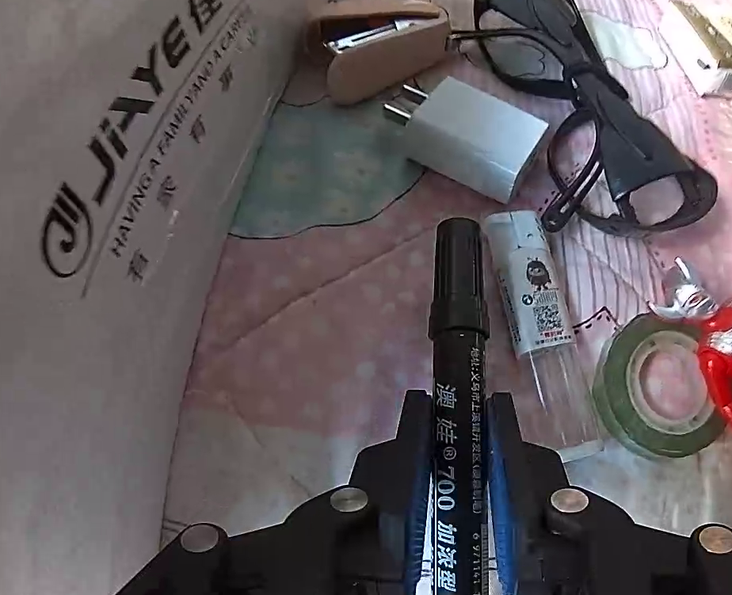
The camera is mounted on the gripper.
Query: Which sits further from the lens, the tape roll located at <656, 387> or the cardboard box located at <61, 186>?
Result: tape roll
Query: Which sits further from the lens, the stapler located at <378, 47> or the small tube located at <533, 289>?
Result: stapler
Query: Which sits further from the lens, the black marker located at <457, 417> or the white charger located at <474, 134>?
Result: white charger
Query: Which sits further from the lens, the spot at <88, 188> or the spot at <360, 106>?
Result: spot at <360, 106>
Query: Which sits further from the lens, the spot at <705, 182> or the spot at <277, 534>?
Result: spot at <705, 182>
